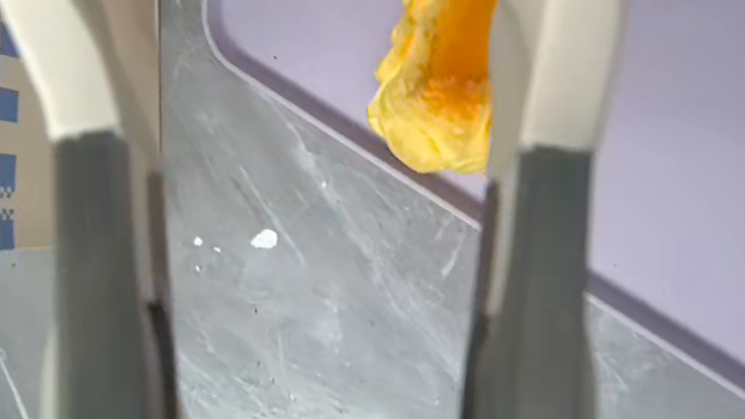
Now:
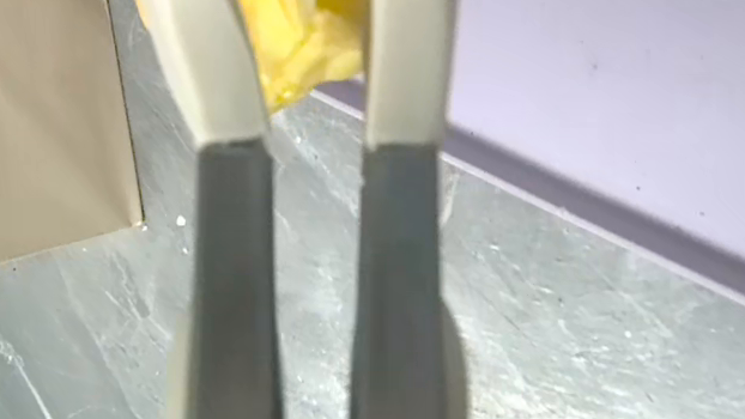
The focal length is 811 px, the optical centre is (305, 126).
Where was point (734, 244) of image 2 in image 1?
[685, 319]
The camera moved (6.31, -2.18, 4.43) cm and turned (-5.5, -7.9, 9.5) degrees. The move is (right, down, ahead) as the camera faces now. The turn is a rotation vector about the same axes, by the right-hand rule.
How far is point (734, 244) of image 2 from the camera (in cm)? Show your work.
Same point in image 1: (685, 319)
Lens distortion: small, but non-square pixels can throw off triangulation
Estimated depth ≈ 24.6 cm
